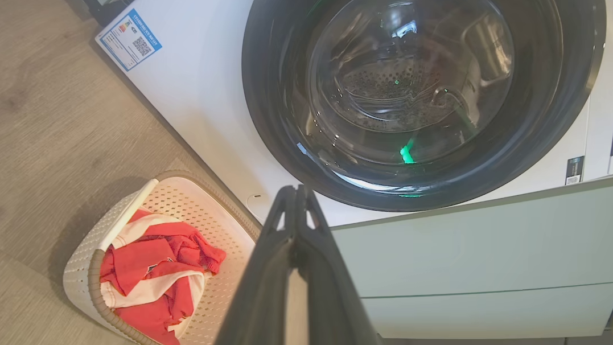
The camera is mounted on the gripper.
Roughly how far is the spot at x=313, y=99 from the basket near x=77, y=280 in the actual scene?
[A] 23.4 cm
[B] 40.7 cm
B
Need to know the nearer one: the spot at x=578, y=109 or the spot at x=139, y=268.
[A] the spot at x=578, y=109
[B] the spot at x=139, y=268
A
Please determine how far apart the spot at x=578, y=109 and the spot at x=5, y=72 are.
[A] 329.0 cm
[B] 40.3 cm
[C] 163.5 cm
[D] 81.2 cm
D
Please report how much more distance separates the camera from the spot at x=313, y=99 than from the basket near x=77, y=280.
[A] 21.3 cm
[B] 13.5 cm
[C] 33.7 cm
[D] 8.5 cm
B
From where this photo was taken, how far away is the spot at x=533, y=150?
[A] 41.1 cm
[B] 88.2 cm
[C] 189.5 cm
A
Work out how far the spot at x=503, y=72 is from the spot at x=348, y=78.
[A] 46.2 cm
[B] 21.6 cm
B
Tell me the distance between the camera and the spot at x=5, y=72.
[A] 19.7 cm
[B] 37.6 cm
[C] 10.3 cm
B
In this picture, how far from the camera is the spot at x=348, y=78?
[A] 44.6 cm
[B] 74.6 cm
A
